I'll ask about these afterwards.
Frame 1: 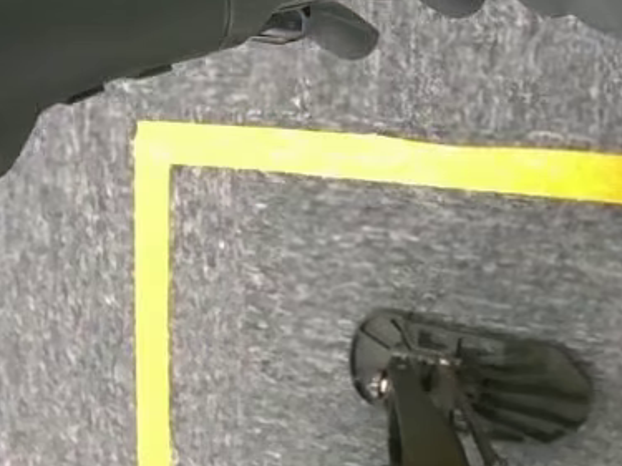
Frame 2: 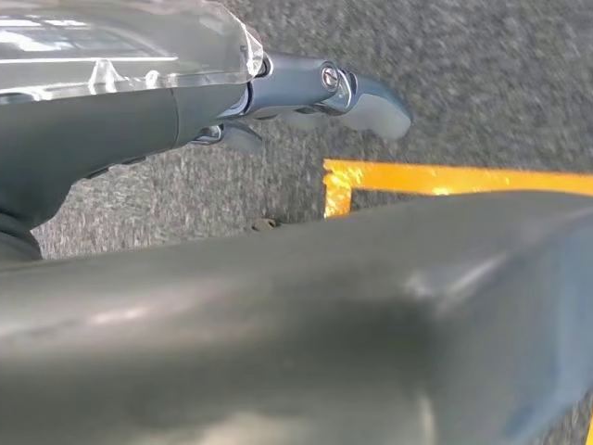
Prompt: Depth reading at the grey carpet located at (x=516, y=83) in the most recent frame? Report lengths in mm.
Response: 211mm

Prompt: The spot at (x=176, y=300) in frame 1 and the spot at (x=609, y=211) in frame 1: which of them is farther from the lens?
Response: the spot at (x=176, y=300) in frame 1

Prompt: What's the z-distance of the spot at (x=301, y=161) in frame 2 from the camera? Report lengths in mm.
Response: 252mm

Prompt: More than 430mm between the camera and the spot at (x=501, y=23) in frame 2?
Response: no

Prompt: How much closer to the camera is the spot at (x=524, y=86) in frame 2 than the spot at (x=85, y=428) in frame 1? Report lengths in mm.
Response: 127mm

